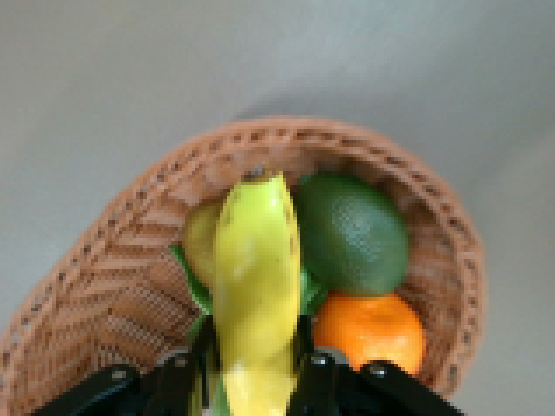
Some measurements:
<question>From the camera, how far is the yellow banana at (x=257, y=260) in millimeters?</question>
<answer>125 millimetres</answer>
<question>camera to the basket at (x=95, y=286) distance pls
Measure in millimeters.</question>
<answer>219 millimetres</answer>
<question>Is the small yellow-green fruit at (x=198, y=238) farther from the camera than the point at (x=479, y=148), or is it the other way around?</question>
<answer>the point at (x=479, y=148)</answer>
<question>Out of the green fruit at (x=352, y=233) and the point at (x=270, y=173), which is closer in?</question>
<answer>the point at (x=270, y=173)</answer>
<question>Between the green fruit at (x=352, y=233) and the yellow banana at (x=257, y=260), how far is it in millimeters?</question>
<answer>75 millimetres</answer>
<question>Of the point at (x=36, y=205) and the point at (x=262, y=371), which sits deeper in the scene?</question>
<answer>the point at (x=36, y=205)</answer>
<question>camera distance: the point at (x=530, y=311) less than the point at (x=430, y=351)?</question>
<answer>no</answer>
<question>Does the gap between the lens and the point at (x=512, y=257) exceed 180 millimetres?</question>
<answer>yes</answer>
